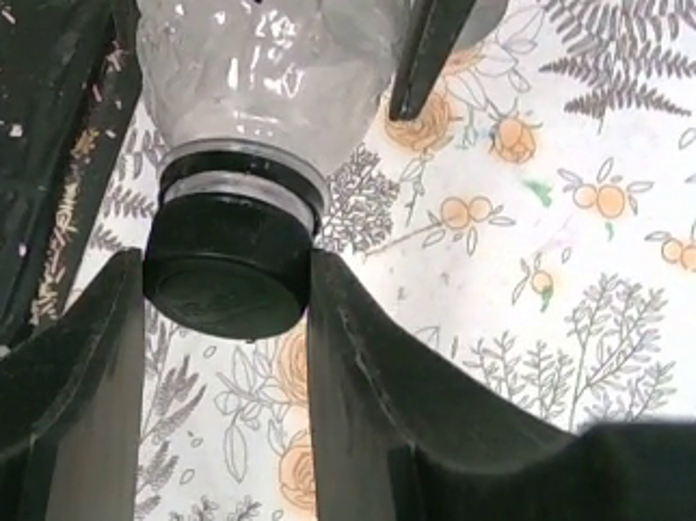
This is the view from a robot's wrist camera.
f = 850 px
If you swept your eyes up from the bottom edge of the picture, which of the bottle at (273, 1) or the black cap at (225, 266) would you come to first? the black cap
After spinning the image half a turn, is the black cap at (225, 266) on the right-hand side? yes
